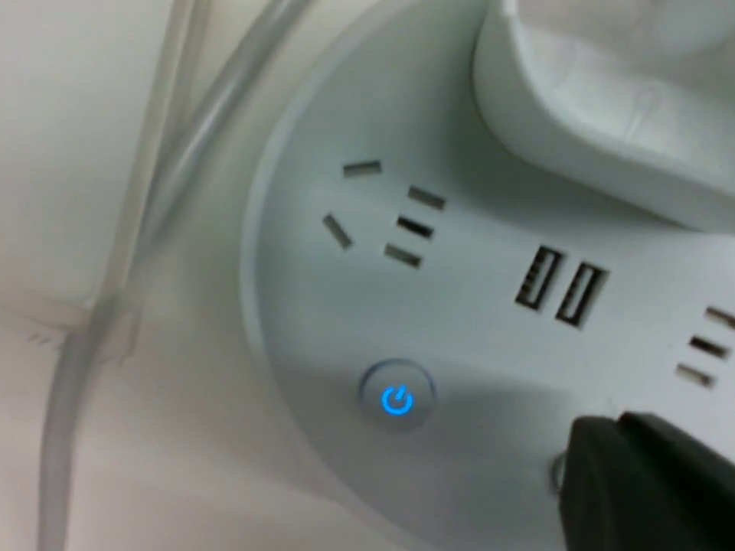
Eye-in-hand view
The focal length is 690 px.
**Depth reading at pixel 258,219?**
14.4 cm.

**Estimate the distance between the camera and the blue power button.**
14.3 cm.

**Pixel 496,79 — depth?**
12.6 cm.

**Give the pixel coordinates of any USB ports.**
583,295

